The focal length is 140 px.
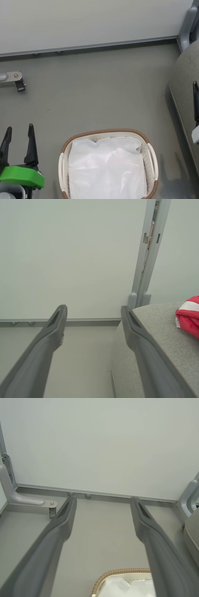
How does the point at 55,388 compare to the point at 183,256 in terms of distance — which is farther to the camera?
the point at 183,256

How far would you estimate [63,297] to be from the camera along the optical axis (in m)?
0.63

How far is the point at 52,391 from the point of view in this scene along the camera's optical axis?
18.54 inches

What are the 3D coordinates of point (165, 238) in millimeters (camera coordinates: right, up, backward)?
(251, 228, -531)

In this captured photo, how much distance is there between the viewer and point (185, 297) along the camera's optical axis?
0.68 m

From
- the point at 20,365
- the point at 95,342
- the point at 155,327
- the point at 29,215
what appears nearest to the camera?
the point at 20,365

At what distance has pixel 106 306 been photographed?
67.5 centimetres

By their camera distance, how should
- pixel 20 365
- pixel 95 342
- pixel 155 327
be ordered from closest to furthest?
pixel 20 365, pixel 155 327, pixel 95 342

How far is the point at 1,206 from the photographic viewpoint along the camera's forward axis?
42.0 centimetres

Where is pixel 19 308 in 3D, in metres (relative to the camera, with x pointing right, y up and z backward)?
(-0.397, -0.052, -0.640)

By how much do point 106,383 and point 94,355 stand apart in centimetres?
12.6

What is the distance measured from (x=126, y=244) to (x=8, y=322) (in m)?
0.76

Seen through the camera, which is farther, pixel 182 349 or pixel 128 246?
pixel 128 246

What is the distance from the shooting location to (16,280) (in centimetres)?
56.5

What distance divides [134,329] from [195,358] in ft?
0.73

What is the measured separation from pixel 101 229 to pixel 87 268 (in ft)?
0.52

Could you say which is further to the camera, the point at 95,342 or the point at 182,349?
the point at 95,342

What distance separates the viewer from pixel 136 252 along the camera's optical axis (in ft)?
1.81

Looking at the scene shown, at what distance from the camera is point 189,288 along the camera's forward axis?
651 millimetres

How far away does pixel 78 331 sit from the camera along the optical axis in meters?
0.72

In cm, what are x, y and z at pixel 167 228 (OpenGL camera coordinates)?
(25.0, 26.0, -51.1)

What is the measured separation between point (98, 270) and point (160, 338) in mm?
375

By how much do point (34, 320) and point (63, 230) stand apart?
46.9 cm
